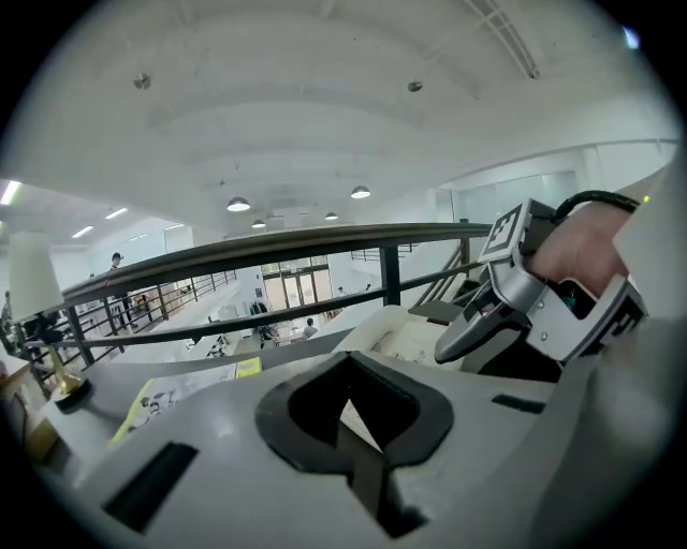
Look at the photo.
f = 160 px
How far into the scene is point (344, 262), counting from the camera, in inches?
311.7 in.
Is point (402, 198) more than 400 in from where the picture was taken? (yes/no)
No.
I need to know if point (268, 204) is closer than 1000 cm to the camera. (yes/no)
Yes.
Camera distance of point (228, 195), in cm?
447.9 cm.
